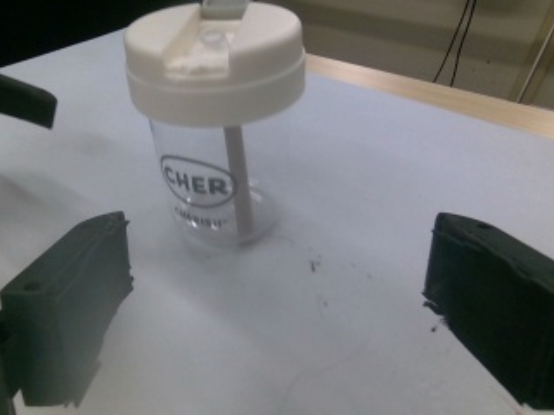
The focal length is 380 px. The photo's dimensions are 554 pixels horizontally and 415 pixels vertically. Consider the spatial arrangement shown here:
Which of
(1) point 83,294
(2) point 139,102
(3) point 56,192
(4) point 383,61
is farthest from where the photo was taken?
(4) point 383,61

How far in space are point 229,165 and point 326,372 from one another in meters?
0.101

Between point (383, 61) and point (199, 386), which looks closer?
point (199, 386)

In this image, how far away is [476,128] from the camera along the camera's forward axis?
0.323m

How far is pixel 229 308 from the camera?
187 millimetres

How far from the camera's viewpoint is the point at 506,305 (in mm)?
77

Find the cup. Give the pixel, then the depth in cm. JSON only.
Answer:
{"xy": [212, 192], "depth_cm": 18.4}

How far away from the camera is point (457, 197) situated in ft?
0.838

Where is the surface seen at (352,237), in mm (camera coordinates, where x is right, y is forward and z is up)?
(44, 226, -18)

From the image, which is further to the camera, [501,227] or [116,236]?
[501,227]

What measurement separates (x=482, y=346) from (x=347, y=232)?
0.146 m

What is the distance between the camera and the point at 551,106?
128.8 cm

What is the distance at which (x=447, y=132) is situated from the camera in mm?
319

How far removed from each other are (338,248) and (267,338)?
0.070 meters

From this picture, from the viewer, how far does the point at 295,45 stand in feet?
0.504

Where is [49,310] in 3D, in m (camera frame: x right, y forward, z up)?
(-0.038, 0.059, -0.017)

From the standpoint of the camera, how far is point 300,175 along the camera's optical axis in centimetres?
27.1

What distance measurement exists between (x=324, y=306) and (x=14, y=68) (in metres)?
0.476
